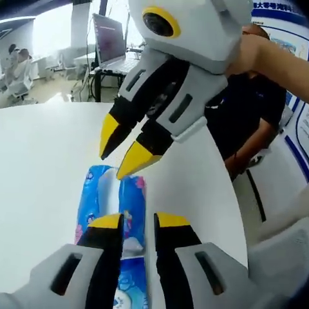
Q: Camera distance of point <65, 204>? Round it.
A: 19 centimeters
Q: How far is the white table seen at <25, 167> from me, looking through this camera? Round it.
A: 21 centimeters
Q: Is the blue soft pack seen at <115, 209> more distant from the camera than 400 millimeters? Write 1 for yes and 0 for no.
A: 0
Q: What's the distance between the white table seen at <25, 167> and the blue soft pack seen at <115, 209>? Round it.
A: 26 centimeters
